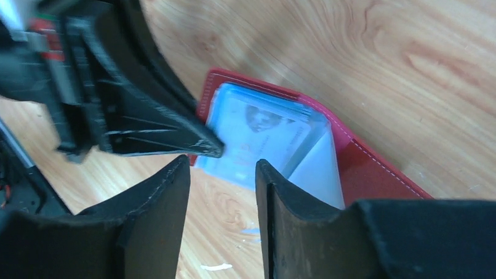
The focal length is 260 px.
Input: distance from fingertips to the card holder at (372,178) in inches? Answer in a sentence.
Output: From the fingertips, the distance to the card holder comes to 3.6 inches.
